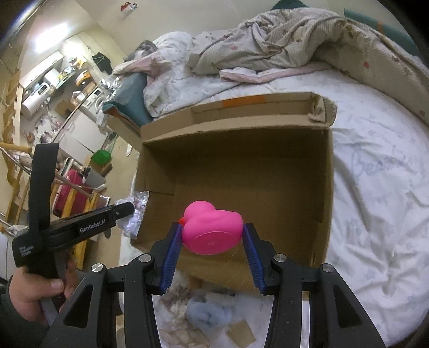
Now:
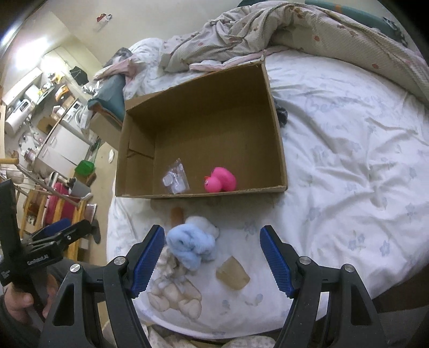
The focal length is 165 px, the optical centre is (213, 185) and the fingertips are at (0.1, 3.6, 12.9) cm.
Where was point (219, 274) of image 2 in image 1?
[229, 332]
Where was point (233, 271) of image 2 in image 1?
[242, 332]
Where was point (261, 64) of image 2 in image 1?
[328, 130]
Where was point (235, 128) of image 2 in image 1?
[274, 185]
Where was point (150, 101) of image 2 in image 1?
[172, 140]
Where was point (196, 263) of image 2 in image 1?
[211, 330]
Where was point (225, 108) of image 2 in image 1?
[265, 155]
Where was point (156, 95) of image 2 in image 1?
[180, 135]
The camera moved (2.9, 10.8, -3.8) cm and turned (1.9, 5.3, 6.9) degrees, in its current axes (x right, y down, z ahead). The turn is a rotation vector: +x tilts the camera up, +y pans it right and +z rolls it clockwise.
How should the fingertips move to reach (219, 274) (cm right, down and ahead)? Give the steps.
Match in image 1: (229, 332)
Lens distortion: too large to triangulate
Depth by eye ≈ 22.1 cm
Right of the camera ≈ 0.9 cm
Down from the camera ≈ 13.3 cm
From the fingertips = (right, down, depth) − fingertips = (0.9, 13.3, 22.1) − (0.1, 3.6, 12.9) = (0.8, 9.7, 9.2) cm
Would closing now pinch that exact spot? no
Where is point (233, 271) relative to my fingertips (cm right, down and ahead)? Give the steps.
Match in image 1: (242, 332)
Lens distortion: too large to triangulate
Depth by eye ≈ 21.6 cm
Right of the camera ≈ 2.9 cm
Down from the camera ≈ 12.5 cm
From the fingertips = (right, down, depth) − fingertips = (2.9, 12.5, 21.6) − (0.1, 3.6, 12.9) = (2.8, 8.9, 8.7) cm
Would closing now pinch that exact spot? no
